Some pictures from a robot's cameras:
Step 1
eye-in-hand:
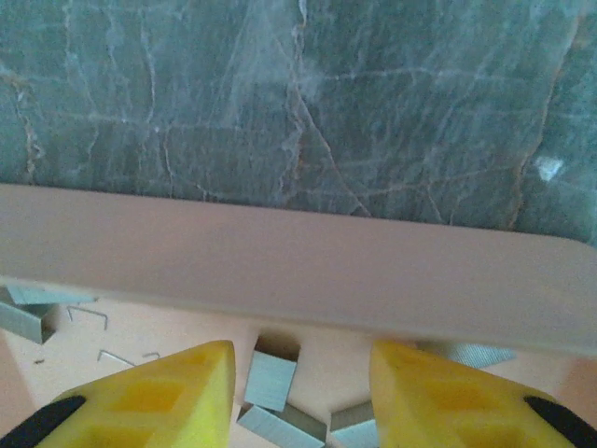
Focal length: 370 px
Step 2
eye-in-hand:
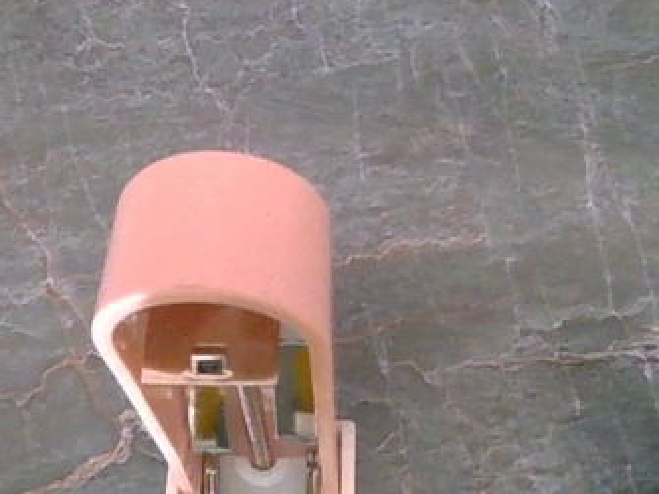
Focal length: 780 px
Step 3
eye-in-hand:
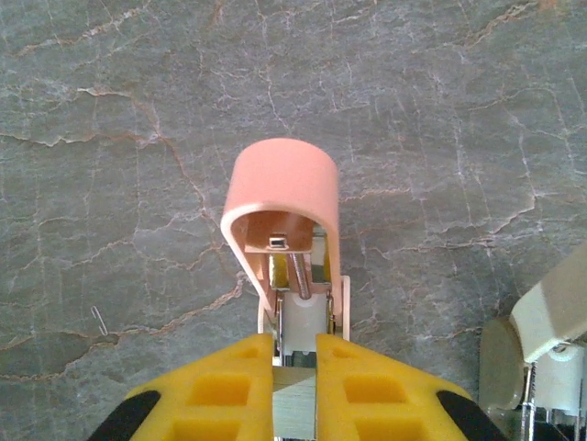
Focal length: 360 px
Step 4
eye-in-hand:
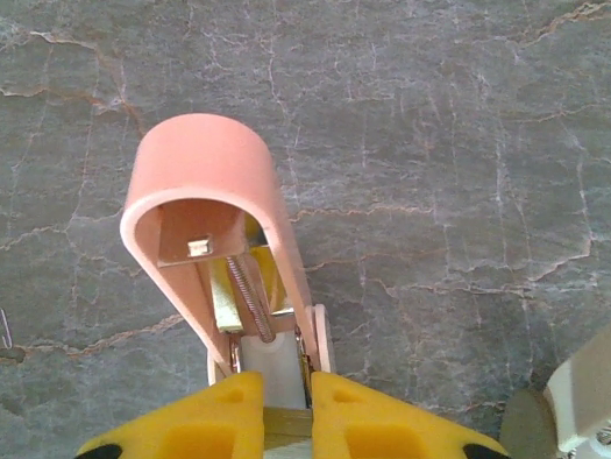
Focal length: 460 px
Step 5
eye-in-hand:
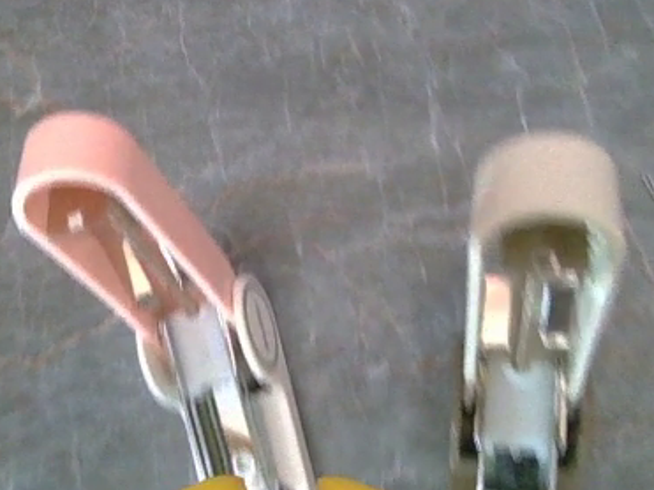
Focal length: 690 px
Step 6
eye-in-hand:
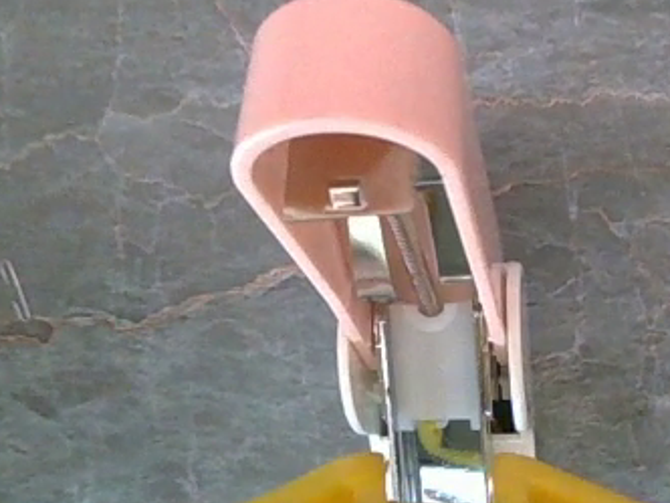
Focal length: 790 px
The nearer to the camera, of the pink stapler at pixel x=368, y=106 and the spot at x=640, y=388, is the pink stapler at pixel x=368, y=106.
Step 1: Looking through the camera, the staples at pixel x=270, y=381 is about 108 mm away.
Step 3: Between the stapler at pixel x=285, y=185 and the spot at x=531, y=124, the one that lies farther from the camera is the spot at x=531, y=124.
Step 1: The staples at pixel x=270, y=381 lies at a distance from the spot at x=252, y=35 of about 92 mm.
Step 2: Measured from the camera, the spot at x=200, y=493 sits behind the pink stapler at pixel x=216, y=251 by 41 mm.
